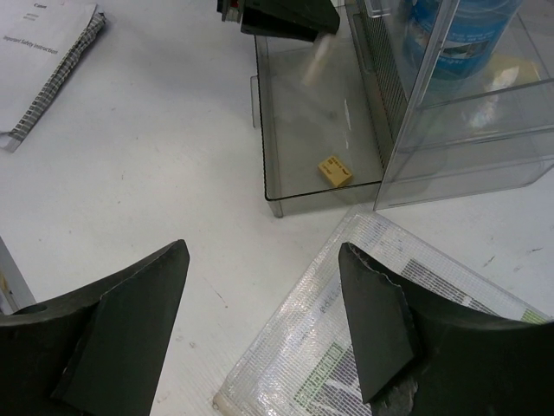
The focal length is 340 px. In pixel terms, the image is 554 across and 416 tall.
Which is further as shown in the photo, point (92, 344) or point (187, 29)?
point (187, 29)

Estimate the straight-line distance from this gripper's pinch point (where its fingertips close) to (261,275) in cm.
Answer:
20.2

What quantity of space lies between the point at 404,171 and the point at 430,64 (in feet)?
0.38

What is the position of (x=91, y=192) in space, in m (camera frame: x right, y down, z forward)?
(-0.228, -0.025, 0.412)

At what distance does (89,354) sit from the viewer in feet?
0.24

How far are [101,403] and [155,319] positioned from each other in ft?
0.11

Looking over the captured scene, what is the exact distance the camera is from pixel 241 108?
428 mm

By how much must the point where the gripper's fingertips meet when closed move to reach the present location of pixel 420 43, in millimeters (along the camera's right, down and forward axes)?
(104, -132, 80)

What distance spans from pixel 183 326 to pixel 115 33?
1.496ft

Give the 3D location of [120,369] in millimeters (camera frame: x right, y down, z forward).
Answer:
(-41, 41, 88)

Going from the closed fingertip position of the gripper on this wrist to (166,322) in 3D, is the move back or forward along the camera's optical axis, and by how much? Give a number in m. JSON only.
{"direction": "back", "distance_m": 0.027}

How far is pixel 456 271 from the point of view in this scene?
319mm

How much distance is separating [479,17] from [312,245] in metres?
0.23

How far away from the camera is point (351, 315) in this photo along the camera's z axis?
129 millimetres

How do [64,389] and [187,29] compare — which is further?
[187,29]

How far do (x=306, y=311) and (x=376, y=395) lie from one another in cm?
23.1

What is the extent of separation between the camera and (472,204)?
344 millimetres

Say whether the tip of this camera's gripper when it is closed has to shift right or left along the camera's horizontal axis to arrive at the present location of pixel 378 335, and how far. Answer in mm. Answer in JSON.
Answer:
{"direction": "right", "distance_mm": 35}

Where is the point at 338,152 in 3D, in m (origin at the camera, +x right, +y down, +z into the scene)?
(0.069, -0.068, 0.386)

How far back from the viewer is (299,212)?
365 mm

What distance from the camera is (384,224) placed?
34.6 centimetres

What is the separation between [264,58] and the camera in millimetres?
454

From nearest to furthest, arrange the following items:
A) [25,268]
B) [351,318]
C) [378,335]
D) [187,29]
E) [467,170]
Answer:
[378,335] < [351,318] < [467,170] < [25,268] < [187,29]

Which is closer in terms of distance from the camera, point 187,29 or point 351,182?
point 351,182

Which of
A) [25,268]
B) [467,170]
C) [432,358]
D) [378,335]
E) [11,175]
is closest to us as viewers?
[432,358]

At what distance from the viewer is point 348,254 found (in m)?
0.14

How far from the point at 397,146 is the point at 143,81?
15.00 inches
